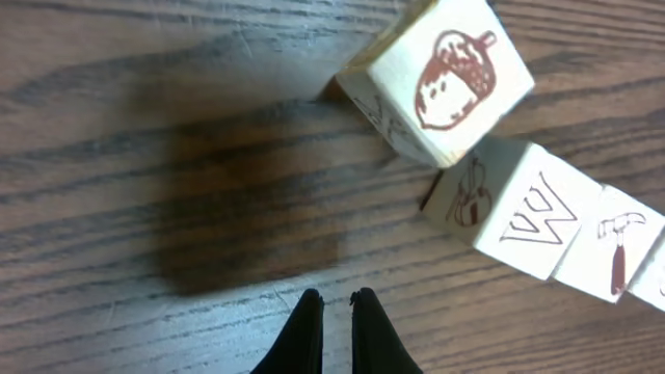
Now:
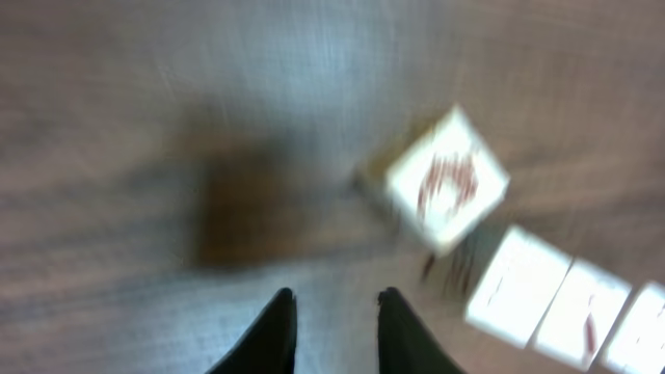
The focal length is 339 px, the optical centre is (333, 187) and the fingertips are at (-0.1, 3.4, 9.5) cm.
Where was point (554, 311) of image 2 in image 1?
[579, 243]
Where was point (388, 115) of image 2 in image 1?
[373, 10]
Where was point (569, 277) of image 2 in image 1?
[598, 207]
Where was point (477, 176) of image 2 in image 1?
[493, 68]
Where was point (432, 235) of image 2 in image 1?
[435, 149]
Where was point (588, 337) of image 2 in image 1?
[617, 269]
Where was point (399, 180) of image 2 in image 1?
[389, 78]
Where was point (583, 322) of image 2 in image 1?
[613, 254]
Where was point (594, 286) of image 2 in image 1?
[626, 217]
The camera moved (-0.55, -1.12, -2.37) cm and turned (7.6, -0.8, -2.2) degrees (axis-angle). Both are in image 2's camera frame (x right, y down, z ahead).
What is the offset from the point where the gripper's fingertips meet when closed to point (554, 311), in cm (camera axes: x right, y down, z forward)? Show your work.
In image 1: (579, 243)
Lens distortion: small
With the camera's turn undone = (579, 243) rotated by (-7.6, 0.8, 2.2) degrees = (591, 301)
Disparity in x = 591 − 554 = 37 px
Pixels from centre = 591 − 333 = 258 px
Depth = (focal length × move right − pixels from centre × move ahead) ÷ disparity = (339 × (-0.55) − 258 × (-2.37)) ÷ 37 = (-186.45 − (-611.46)) ÷ 37 = 425.01 ÷ 37 = 11.5 cm
Right of the camera = (x − centre x) × depth ÷ focal length = (554 − 333) × 11.5 ÷ 339 = 7.5 cm
Down from the camera = (y − centre y) × depth ÷ focal length = (311 − 187) × 11.5 ÷ 339 = 4.2 cm
From the fingertips = (right, down, depth) − fingertips = (7.5, 4.2, 11.5) − (-0.1, 3.4, 9.5) = (7.6, 0.8, 2.0) cm
Between the fingers? no
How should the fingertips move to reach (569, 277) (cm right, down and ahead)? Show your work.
In image 1: (598, 207)
Lens distortion: small
With the camera's turn undone = (598, 207) rotated by (-7.6, 0.8, 2.2) degrees = (609, 264)
Disparity in x = 609 − 569 = 40 px
Pixels from centre = 609 − 333 = 276 px
Depth = (focal length × move right − pixels from centre × move ahead) ÷ disparity = (339 × (-0.55) − 276 × (-2.37)) ÷ 40 = (-186.45 − (-654.12)) ÷ 40 = 467.67 ÷ 40 = 11.7 cm
Right of the camera ≈ 8.3 cm
Down from the camera ≈ 3.2 cm
From the fingertips = (right, down, depth) − fingertips = (8.3, 3.2, 11.7) − (-0.1, 3.4, 9.5) = (8.4, -0.2, 2.2) cm
Between the fingers? no
